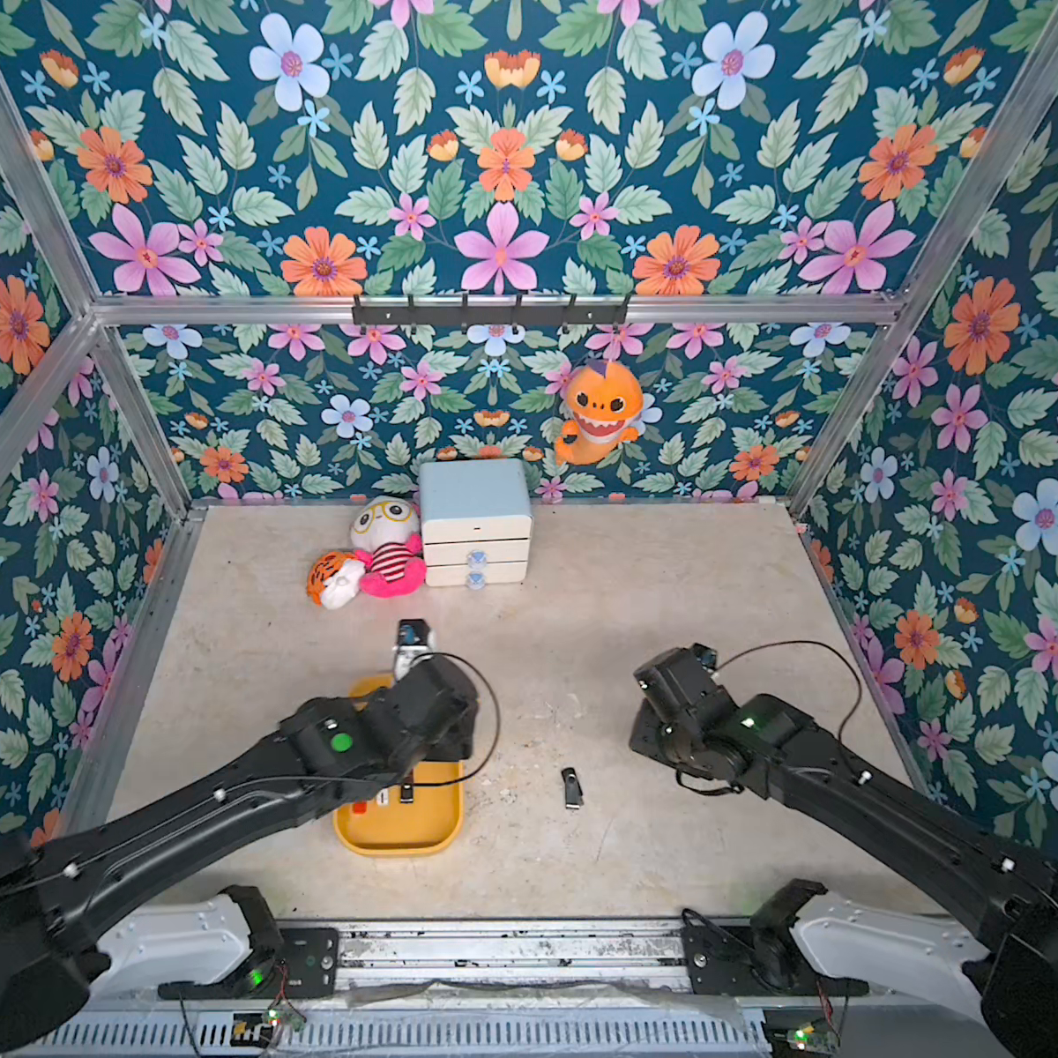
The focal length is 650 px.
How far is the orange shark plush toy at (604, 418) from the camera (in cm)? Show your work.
Opposite edges: (569, 411), (638, 425)
True span ≈ 10.9 cm
Span in pixels = √((638 - 569)² + (425 - 411)²) = 70 px
Distance from the camera = focal length × true span / span in pixels = 650 × 10.9 / 70 = 101.2 cm
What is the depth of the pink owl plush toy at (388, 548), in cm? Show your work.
Opposite edges: (388, 496), (388, 601)
True span ≈ 18.5 cm
Span in pixels = 601 - 496 = 105 px
Distance from the camera = focal length × true span / span in pixels = 650 × 18.5 / 105 = 114.5 cm
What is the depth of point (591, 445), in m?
1.07
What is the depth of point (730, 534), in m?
1.20
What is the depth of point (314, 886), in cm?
81.7
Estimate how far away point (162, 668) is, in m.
1.00
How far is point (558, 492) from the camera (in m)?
1.25
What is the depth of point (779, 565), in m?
1.14
